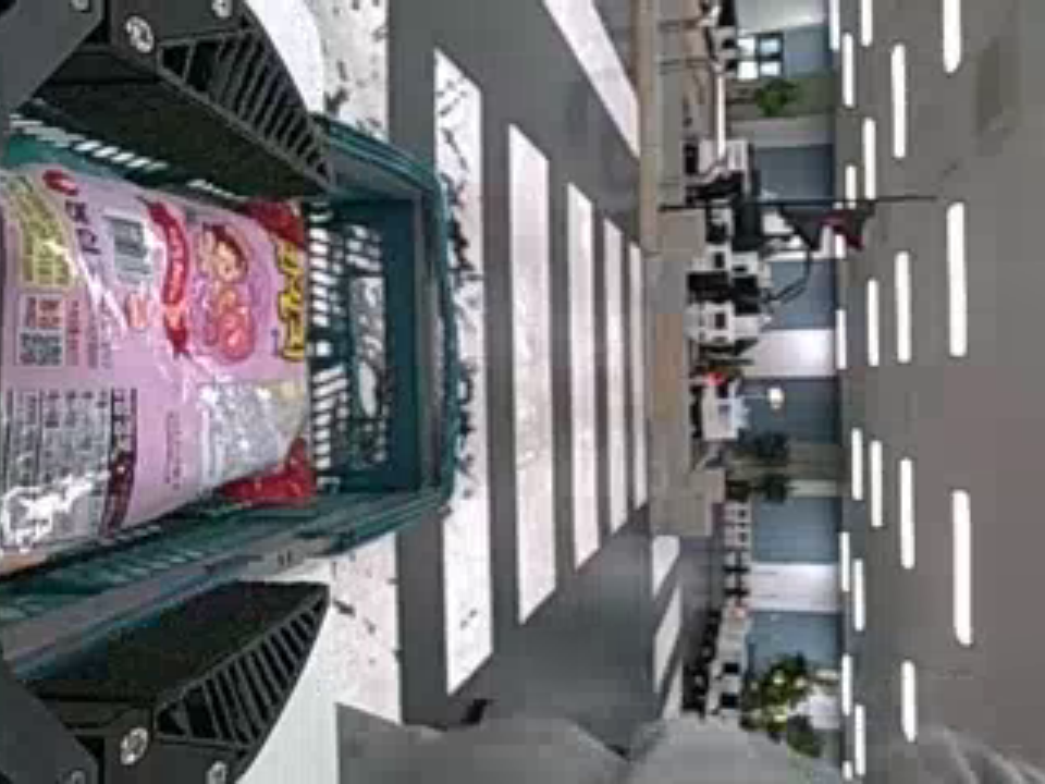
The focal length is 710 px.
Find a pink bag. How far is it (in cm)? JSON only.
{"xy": [145, 357], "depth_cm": 27.1}
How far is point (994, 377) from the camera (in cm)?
508.8
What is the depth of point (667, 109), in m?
7.56
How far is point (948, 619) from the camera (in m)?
6.35
